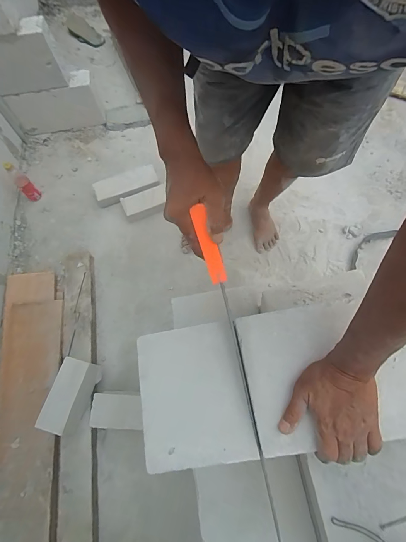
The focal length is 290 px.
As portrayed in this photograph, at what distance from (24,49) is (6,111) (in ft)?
0.907

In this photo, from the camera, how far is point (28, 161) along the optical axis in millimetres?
1420

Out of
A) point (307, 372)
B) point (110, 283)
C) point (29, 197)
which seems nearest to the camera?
point (307, 372)

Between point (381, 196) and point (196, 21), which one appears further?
point (381, 196)

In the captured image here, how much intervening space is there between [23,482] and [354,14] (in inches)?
49.77

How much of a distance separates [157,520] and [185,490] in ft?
0.361

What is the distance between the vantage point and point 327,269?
116.3cm

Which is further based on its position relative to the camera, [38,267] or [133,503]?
[38,267]

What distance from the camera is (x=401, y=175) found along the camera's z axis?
52.33 inches

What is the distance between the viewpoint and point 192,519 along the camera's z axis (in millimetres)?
920

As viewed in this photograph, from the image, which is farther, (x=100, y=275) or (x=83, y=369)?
(x=100, y=275)

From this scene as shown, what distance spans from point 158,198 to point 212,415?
98.0 cm

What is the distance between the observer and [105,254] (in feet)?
3.941

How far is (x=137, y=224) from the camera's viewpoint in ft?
4.020

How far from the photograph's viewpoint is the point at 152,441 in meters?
0.436

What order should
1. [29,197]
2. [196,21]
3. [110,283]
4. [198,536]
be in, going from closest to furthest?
[196,21] → [198,536] → [110,283] → [29,197]

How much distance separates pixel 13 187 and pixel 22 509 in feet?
3.859

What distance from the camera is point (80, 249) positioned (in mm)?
1218

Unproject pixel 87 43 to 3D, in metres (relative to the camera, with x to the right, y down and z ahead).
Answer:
(-0.687, -1.353, 1.752)

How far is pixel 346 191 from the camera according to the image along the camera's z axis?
1321 millimetres

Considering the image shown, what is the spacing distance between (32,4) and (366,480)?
269.5cm

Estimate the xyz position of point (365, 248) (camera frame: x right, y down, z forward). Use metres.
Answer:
(0.658, -0.092, 1.191)

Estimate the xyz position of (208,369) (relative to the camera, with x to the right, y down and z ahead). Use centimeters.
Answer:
(0.9, 15.8, 47.3)
